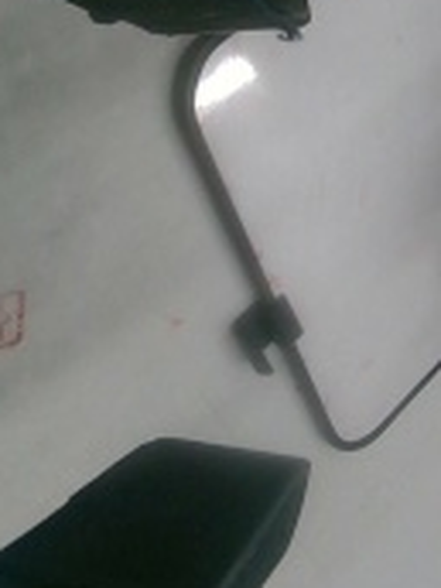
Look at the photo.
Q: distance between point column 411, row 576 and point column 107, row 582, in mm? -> 277
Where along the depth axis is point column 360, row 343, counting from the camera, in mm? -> 249
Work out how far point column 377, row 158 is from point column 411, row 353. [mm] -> 79
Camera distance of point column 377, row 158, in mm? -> 223
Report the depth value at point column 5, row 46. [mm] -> 152
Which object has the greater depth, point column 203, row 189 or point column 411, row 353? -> point column 411, row 353
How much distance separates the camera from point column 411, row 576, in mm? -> 328
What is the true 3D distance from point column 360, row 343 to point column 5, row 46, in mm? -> 149
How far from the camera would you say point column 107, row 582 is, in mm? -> 81
